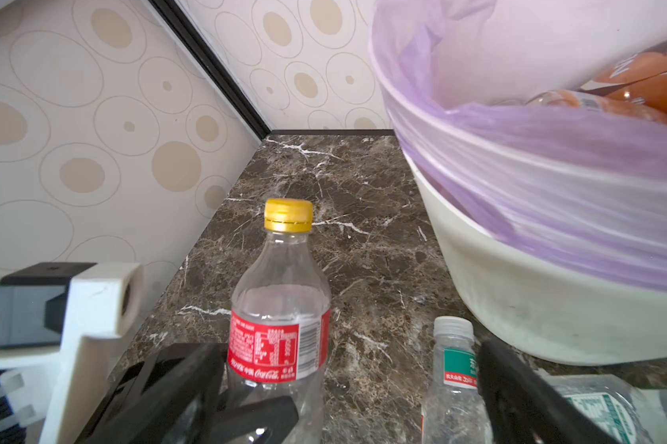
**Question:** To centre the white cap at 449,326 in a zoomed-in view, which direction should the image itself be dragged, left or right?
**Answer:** left

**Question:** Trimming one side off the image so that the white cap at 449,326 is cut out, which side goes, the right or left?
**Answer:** right

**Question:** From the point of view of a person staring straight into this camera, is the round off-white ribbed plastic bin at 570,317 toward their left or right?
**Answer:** left

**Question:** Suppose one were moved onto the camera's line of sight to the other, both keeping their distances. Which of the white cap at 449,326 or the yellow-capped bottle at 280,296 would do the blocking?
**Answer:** the yellow-capped bottle

